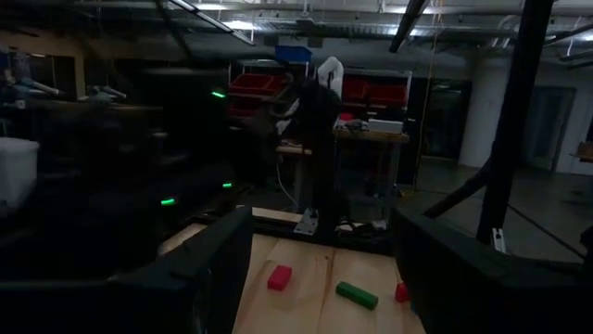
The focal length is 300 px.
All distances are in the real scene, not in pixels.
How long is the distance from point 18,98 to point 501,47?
641.5 centimetres

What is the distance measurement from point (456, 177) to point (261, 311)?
509.6 cm

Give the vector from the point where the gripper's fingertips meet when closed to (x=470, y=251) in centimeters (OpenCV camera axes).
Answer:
(3.1, 0.0, -3.9)

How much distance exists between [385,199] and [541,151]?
3960 millimetres

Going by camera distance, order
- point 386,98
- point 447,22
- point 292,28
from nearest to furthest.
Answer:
point 386,98 → point 447,22 → point 292,28

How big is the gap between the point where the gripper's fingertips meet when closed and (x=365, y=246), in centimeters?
67.0

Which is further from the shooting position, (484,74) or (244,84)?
(484,74)

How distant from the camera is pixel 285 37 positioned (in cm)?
483.2

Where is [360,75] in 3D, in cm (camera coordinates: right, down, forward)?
(79.4, -119.7, 381.4)

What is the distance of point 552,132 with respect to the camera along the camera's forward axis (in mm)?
5087

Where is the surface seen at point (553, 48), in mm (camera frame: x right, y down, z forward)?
(4195, -1988, 4881)

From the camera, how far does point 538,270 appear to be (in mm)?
61

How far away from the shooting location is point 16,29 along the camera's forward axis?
4407mm

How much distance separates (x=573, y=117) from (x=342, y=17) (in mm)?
4182

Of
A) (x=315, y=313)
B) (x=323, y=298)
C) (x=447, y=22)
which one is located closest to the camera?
(x=315, y=313)

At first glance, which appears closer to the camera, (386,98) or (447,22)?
(386,98)

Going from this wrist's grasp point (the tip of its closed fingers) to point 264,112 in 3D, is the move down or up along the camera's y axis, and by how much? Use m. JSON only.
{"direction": "up", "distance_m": 0.094}

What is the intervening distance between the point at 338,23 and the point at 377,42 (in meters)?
0.753

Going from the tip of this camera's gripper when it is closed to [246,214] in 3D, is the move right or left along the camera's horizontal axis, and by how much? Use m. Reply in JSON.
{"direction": "left", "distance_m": 0.027}

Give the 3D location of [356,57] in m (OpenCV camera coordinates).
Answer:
(0.931, -1.800, 4.827)

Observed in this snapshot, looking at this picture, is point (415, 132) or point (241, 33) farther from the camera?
point (241, 33)

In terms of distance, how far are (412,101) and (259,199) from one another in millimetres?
2523

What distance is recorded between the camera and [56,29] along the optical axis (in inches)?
176.20

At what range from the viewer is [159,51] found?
4.643 metres

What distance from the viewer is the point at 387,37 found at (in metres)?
4.707

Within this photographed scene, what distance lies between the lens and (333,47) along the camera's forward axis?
4.823 meters

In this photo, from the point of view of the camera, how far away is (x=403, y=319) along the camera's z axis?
502 mm
